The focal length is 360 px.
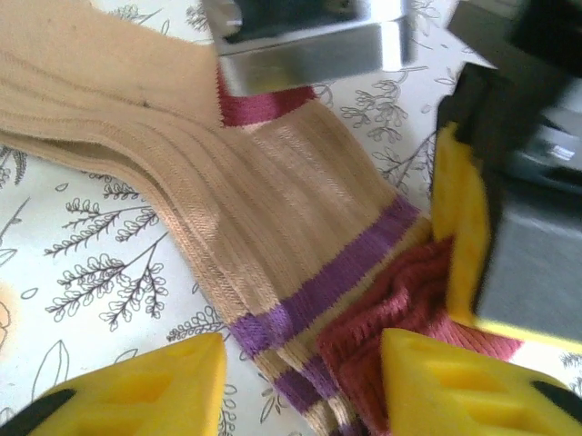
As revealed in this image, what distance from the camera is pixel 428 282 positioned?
116 millimetres

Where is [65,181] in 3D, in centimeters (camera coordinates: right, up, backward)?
(-8.2, 1.3, -12.6)

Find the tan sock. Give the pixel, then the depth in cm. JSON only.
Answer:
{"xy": [273, 210], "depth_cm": 13.4}

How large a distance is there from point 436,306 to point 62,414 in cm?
9.9

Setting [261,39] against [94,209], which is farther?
[94,209]

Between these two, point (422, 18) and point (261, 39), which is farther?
point (422, 18)

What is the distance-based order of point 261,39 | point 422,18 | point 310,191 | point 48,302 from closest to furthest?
point 261,39 → point 48,302 → point 310,191 → point 422,18

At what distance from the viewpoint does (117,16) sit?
6.32 inches

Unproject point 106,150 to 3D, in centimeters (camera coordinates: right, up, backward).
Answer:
(-6.9, 2.5, -12.9)

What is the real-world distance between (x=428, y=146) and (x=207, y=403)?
139 millimetres

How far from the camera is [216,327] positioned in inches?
4.58

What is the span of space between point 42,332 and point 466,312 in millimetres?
123

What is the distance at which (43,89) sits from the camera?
5.47 inches

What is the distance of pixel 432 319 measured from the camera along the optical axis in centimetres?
11.0

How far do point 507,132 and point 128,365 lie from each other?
90mm

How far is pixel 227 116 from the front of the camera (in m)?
0.144

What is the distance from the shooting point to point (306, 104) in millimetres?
151

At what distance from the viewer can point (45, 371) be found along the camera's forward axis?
0.103 metres
